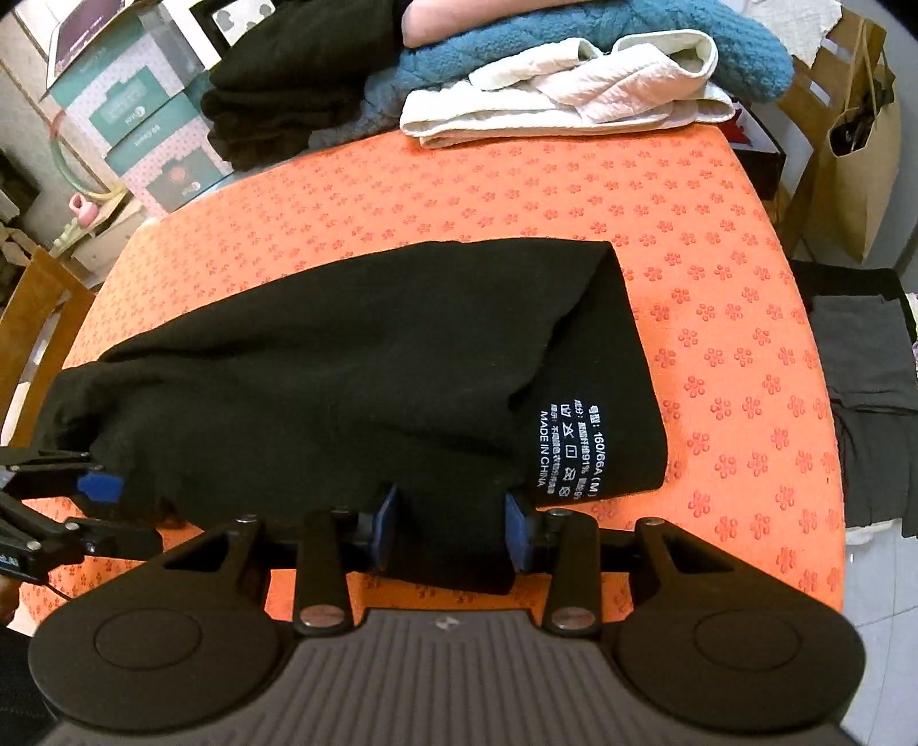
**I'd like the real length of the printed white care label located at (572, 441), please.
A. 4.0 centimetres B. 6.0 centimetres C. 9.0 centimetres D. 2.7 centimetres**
A

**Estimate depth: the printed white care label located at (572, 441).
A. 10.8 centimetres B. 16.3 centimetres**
B

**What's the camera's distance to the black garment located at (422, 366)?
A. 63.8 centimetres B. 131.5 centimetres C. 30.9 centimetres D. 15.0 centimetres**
D

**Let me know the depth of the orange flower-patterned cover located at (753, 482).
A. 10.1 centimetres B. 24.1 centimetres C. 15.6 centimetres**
C

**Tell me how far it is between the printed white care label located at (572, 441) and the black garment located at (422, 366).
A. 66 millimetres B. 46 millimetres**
A

